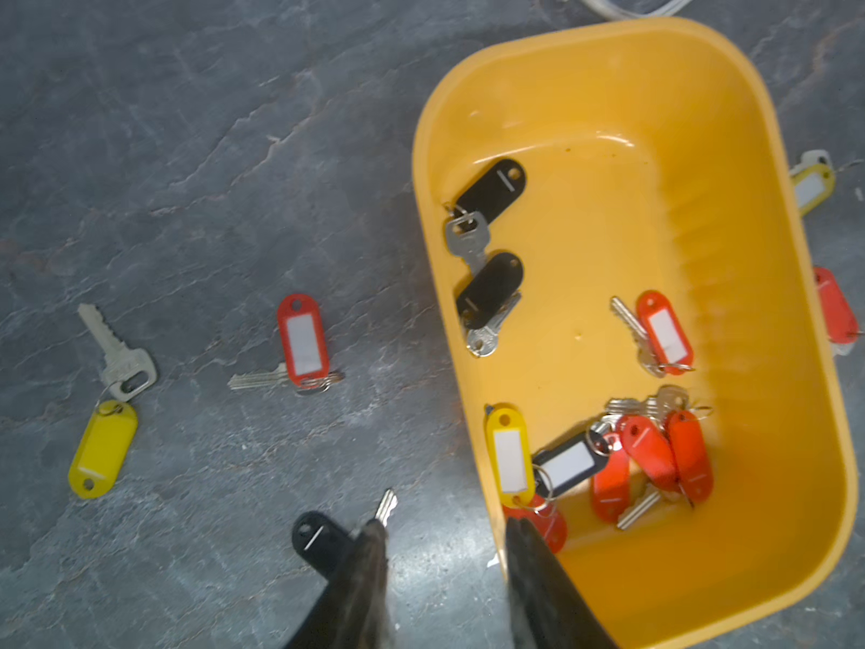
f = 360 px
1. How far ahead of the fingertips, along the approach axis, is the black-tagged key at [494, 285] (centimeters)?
13.2 centimeters
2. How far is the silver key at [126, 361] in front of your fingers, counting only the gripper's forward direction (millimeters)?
101 millimeters
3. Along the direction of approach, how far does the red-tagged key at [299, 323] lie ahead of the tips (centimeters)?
11.7 centimeters
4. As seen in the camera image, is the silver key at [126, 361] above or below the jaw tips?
above
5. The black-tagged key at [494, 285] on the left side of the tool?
no
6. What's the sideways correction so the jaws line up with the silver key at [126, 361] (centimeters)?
16.9 centimeters to the left
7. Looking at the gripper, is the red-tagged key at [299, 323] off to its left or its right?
left
